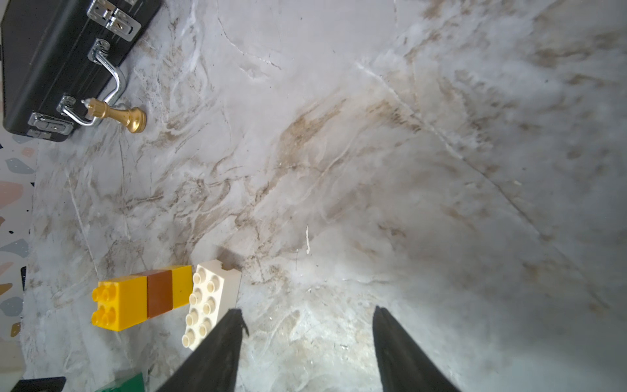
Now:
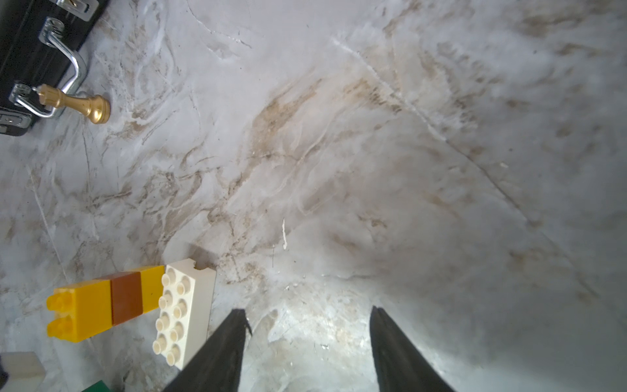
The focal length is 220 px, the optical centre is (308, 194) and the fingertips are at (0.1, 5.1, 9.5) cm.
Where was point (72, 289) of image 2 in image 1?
[116, 282]
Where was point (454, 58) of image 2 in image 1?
[471, 84]
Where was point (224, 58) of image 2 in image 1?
[255, 77]
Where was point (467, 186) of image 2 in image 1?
[483, 201]
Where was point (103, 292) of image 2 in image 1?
[141, 286]
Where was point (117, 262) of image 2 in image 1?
[147, 261]
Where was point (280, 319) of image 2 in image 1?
[302, 319]
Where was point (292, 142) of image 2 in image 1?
[317, 155]
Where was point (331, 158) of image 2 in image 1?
[353, 171]
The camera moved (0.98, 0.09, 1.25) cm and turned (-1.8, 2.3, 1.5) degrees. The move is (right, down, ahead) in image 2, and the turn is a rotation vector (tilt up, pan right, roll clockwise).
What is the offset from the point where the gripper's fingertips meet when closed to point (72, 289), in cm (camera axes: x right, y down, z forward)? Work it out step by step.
Same point in image 1: (116, 282)
Lens distortion: small
Without the rotation = (116, 282) rotated by (1.8, -2.3, -1.5) degrees = (105, 282)
Disparity in x = 105 - 72 = 33 px
Pixels from centre = 105 - 308 = -203 px
Depth = (focal length * move right - pixels from centre * move ahead) / disparity = (220 * 0.98 - (-203) * 1.25) / 33 = (215.6 - (-253.75)) / 33 = 469.35 / 33 = 14.2 cm
Right of the camera ~ -15.3 cm
Down from the camera ~ 5.7 cm
From the fingertips = (right, down, depth) - fingertips = (-15.3, 5.7, 14.2) - (0.1, 5.1, 9.5) = (-15.4, 0.6, 4.7) cm
Would the fingertips close on that exact spot? no
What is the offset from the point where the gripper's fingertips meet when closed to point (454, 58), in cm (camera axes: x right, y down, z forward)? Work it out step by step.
Same point in image 1: (471, 84)
Lens distortion: small
Without the rotation = (471, 84) rotated by (1.8, -2.3, -1.5) degrees = (457, 74)
Disparity in y = 74 - 58 = 16 px
Pixels from centre = 74 - 194 = -120 px
Depth = (focal length * move down - pixels from centre * move ahead) / disparity = (220 * 0.09 - (-120) * 1.25) / 16 = (19.8 - (-150)) / 16 = 169.8 / 16 = 10.6 cm
Right of the camera ~ 7.1 cm
Down from the camera ~ -6.2 cm
From the fingertips = (right, down, depth) - fingertips = (7.1, -6.2, 10.6) - (0.1, 5.1, 9.5) = (7.0, -11.3, 1.1) cm
Would the fingertips close on that exact spot? no
